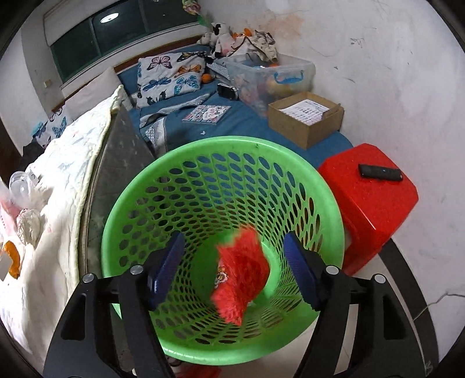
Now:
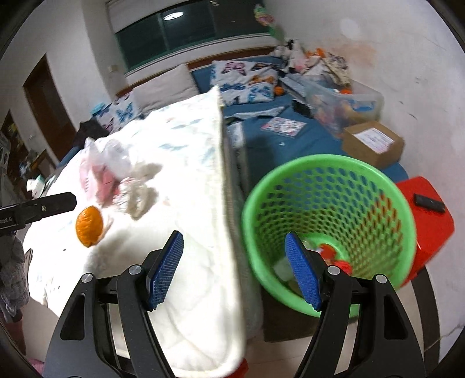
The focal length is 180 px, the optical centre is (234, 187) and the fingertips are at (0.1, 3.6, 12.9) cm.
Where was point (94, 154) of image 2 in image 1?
[1, 191]
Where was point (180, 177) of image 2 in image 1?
[60, 199]
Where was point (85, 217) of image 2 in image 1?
[5, 251]
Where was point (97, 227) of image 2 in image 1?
[15, 260]
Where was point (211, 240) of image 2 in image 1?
[67, 266]
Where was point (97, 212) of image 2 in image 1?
[13, 246]
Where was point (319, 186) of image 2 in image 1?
[209, 178]
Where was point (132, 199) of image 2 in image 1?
[26, 231]
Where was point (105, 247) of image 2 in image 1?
[23, 277]
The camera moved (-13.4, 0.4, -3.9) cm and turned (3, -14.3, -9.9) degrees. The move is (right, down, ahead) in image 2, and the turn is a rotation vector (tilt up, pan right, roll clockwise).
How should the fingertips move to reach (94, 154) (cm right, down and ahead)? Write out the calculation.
In image 1: (1, 191)
Lens distortion: too large to triangulate
Depth by eye ≈ 22.7 cm
Right of the camera ≈ -23.2 cm
Down from the camera ≈ -5.5 cm
From the fingertips = (right, down, depth) - fingertips = (-23.2, -5.5, 22.7) - (0.1, 3.6, 12.9) = (-23.3, -9.1, 9.8) cm
Between the fingers? no
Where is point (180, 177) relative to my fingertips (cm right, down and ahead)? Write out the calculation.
In image 1: (60, 199)
Lens distortion: too large to triangulate
Depth by eye ≈ 28.2 cm
Right of the camera = (x - centre x) × depth / focal length = (180 - 234) × 28.2 / 180 = -8.5 cm
Down from the camera = (y - centre y) × depth / focal length = (177 - 187) × 28.2 / 180 = -1.6 cm
From the fingertips = (right, down, depth) - fingertips = (-8.5, -1.6, 28.2) - (0.1, 3.6, 12.9) = (-8.6, -5.2, 15.3) cm
Between the fingers? no
